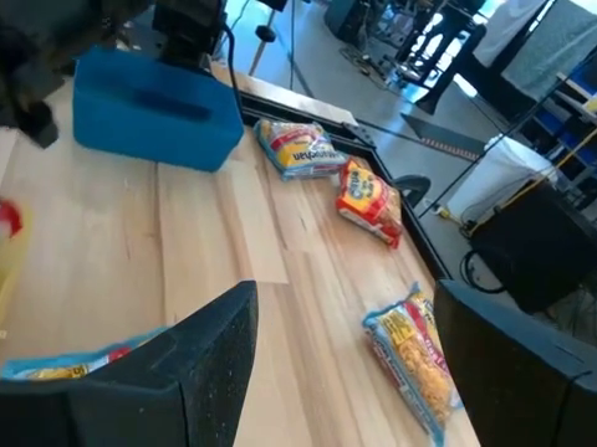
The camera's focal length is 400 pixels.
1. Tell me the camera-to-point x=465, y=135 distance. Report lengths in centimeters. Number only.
437.8
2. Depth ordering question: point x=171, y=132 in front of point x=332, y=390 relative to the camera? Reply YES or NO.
NO
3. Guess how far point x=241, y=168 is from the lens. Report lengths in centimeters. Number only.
56.0
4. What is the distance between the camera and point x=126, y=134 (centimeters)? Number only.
44.9
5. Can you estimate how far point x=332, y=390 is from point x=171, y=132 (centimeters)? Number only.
32.5
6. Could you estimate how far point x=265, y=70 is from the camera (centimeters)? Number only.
319.9
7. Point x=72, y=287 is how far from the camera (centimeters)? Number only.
33.1
